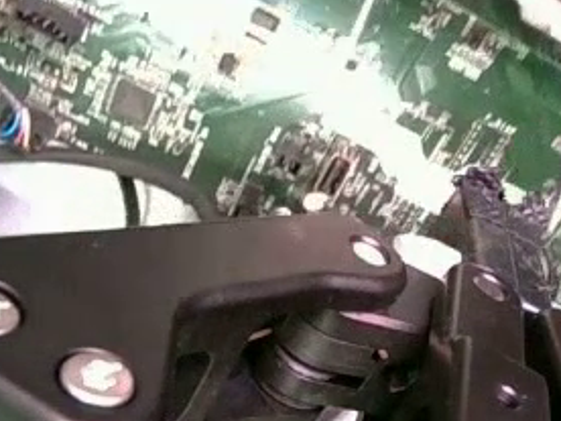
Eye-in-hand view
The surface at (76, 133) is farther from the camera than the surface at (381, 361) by 137mm.
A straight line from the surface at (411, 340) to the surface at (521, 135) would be 131mm long.
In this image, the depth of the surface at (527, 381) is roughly 94mm.
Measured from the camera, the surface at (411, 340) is 112mm away.
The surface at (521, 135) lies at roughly 226mm from the camera.
